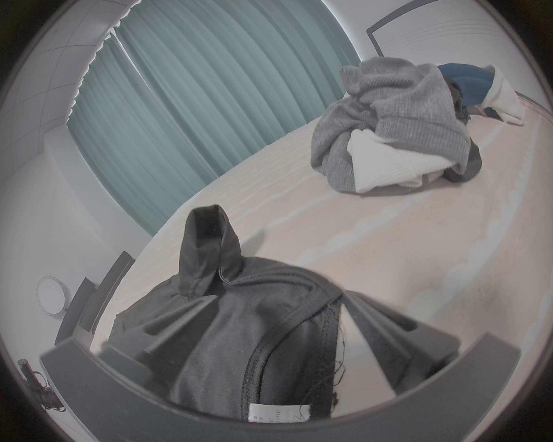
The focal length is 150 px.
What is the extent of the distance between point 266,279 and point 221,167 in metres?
1.459

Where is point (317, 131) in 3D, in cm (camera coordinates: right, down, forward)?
(7.0, -15.1, 22.4)

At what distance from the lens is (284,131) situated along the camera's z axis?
1178 mm

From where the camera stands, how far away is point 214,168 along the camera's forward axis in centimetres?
136.5

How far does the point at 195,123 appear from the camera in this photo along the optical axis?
1.100 meters

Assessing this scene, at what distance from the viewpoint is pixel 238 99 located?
1011 millimetres

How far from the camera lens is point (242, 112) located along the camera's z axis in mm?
1078

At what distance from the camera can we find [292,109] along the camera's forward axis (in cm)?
107.1

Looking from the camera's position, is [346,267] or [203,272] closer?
[346,267]

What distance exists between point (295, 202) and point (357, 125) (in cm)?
13.9

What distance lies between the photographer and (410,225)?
0.095m

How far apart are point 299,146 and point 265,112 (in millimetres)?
930

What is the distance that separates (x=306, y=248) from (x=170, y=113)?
1.678 m

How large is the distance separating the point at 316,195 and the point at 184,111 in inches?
60.58

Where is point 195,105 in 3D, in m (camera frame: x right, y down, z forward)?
(-0.705, -1.016, 1.001)

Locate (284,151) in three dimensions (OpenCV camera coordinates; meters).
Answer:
(0.031, -0.248, 0.499)

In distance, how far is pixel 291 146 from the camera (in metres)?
0.504

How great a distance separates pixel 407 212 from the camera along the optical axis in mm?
103

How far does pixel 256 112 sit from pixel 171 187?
4.036ft

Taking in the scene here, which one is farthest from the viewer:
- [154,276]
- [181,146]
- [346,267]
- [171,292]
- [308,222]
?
[181,146]

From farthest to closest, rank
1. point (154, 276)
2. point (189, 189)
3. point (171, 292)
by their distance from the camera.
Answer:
point (189, 189) → point (154, 276) → point (171, 292)

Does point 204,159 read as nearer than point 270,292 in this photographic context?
No

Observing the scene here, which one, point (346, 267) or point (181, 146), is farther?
point (181, 146)
